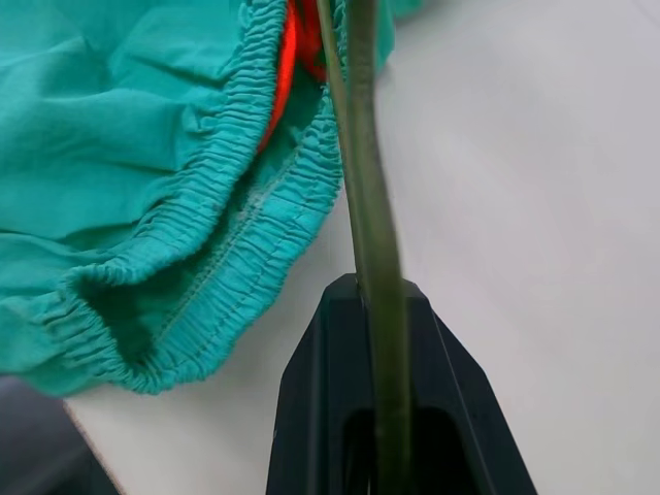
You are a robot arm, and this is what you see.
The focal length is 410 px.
**Question:** Please compute the straight-line distance between the point at [203, 71] and the waistband at [238, 249].
1: 54 millimeters
2: 25 millimeters
3: 12 millimeters
**Answer:** 1

**Question:** Say the depth of the point at [347, 331].
1: 145 millimeters
2: 68 millimeters
3: 32 millimeters
**Answer:** 2

**Question:** Depth reading at the waistband at [238, 249]?
1: 102 millimeters
2: 51 millimeters
**Answer:** 1

